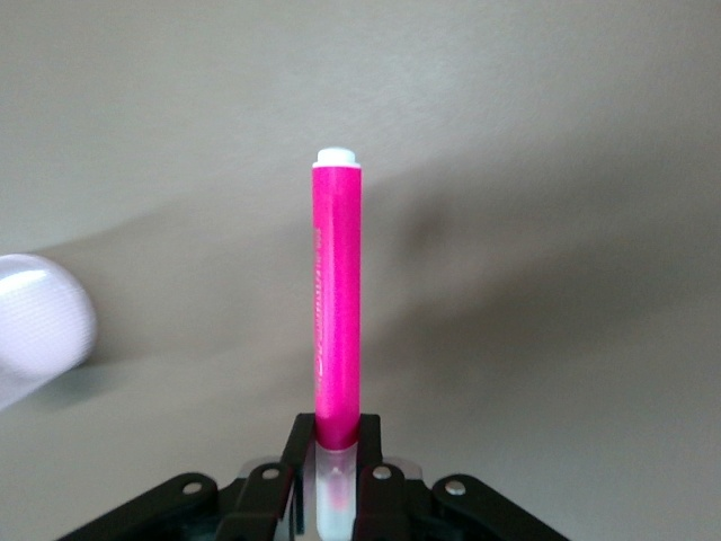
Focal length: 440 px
The point at 459,60 is how far from the point at 306,114 in mm? Roughly is fine. -> 77 millimetres
Locate a slim magenta-pink felt-tip marker and estimate the distance from the camera (mm). It may not be in the frame, in which case answer "can't see it". -> 337,300, 132 millimetres
How far away from the viewer does the point at 427,436 sit in mm? Roughly is fine. -> 267 millimetres
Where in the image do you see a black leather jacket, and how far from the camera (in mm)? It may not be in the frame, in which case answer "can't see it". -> can't see it
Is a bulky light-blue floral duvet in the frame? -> No
